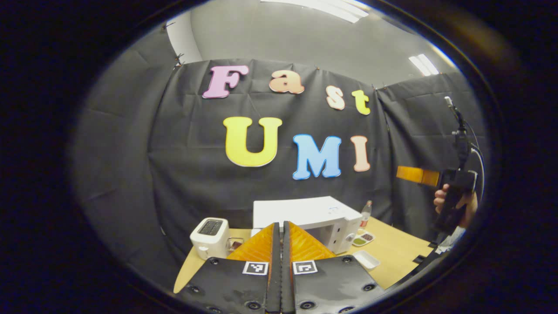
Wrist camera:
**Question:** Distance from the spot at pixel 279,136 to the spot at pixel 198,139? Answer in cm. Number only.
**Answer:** 49.5

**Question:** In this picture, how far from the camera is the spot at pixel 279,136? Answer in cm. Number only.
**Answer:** 85.0

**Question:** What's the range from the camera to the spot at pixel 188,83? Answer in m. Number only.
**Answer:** 0.678

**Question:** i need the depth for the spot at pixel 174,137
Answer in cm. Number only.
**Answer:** 65.1

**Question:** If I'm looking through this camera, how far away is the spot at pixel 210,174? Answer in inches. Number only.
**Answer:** 28.3

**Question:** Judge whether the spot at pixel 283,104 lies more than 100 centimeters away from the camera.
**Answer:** Nope

